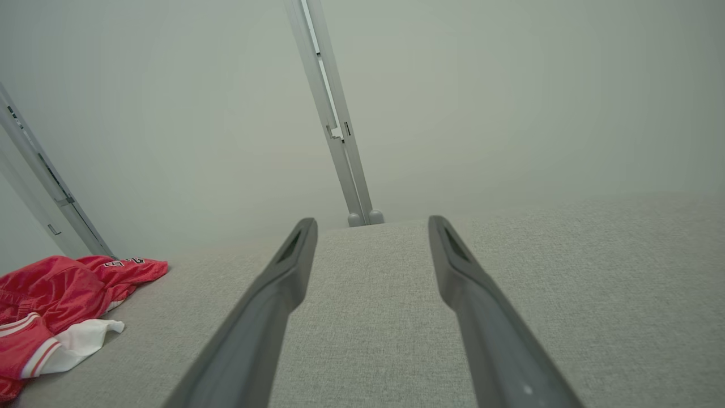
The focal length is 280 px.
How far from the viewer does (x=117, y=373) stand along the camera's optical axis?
1.004 ft

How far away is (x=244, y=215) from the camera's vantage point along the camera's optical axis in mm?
907

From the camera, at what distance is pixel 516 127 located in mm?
664

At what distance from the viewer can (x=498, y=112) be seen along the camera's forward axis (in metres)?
0.657

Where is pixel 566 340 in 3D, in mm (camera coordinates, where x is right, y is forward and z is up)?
(164, 220, -110)

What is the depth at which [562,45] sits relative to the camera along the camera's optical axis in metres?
0.580

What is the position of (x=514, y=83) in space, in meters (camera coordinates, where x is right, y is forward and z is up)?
(0.344, 0.626, 0.272)

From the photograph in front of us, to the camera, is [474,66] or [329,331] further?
[474,66]

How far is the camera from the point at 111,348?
34.6 cm

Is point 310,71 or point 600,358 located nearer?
point 600,358

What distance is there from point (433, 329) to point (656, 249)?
0.254 meters

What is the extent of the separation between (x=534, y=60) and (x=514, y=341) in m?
0.725

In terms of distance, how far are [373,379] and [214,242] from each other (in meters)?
0.913

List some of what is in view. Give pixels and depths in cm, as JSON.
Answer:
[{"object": "garment", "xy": [63, 306], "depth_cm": 37.6}]

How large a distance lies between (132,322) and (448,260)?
49.1 centimetres

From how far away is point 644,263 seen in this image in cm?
26.9

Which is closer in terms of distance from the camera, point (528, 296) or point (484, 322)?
point (484, 322)

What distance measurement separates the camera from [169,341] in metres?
0.330
